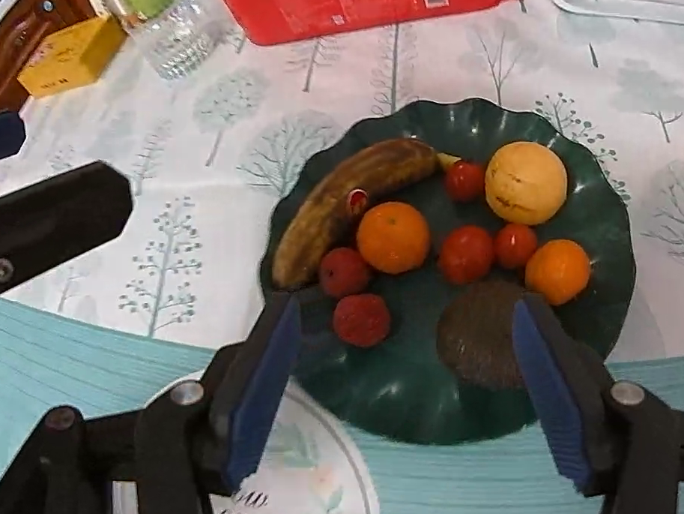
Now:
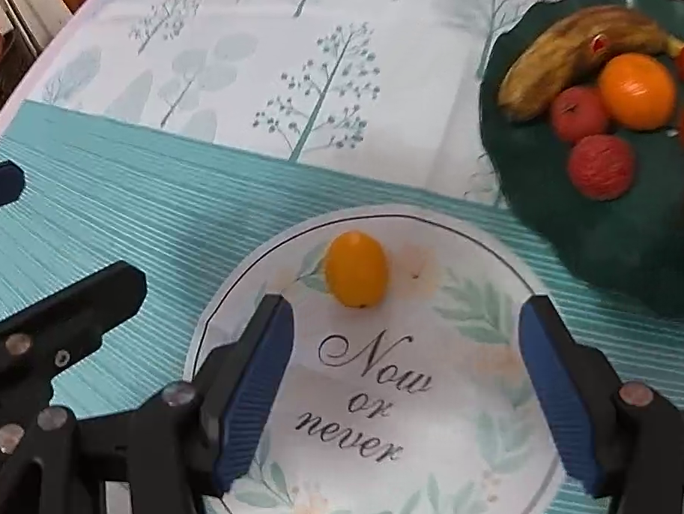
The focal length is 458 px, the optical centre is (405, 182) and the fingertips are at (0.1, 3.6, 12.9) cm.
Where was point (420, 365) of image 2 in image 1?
[258, 487]
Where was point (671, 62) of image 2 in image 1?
[443, 183]
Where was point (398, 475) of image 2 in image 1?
out of view
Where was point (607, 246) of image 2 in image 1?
[377, 386]
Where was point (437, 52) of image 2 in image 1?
[244, 216]
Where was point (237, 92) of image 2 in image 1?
[105, 278]
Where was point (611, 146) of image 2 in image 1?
[361, 306]
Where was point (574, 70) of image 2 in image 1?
[332, 234]
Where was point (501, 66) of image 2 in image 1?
[274, 241]
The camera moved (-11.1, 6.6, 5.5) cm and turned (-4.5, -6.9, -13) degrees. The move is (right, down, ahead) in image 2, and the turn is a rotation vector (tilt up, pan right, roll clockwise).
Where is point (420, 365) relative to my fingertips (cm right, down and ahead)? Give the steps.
Match in image 1: (258, 487)
Lens distortion: too large to triangulate
Depth by eye: about 20.6 cm
Right of the camera: about 0.7 cm
Down from the camera: about 8.7 cm
Offset = (right, down, depth) - fingertips = (0.7, 8.7, 20.6) - (0.1, 3.6, 12.9) = (0.6, 5.1, 7.7) cm
Between the fingers? no
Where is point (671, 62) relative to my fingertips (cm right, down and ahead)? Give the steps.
Match in image 1: (443, 183)
Lens distortion: too large to triangulate
Depth by eye: about 26.7 cm
Right of the camera: about 18.1 cm
Down from the camera: about -8.2 cm
Offset = (right, down, depth) - fingertips = (18.1, -8.2, 26.7) - (0.1, 3.6, 12.9) = (18.0, -11.8, 13.8) cm
Between the fingers? no
